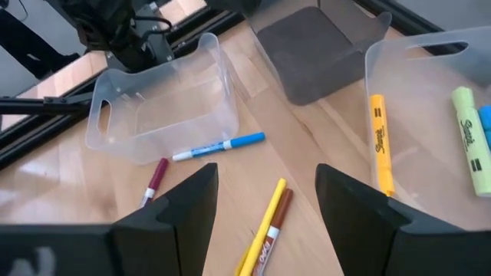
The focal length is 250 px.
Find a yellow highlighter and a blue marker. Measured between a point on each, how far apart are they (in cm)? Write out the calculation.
Yellow highlighter: pixel (377, 103), depth ≈ 29.3 cm
Blue marker: pixel (242, 141), depth ≈ 33.7 cm
Offset across the image ≈ 16.7 cm
Depth offset = 33.7 − 29.3 = 4.4 cm
Distance = √(offset across the image² + depth offset²) = √(16.7² + 4.4²) = 17.3 cm
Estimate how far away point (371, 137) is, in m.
0.285
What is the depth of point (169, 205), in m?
0.067
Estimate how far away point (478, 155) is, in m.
0.241
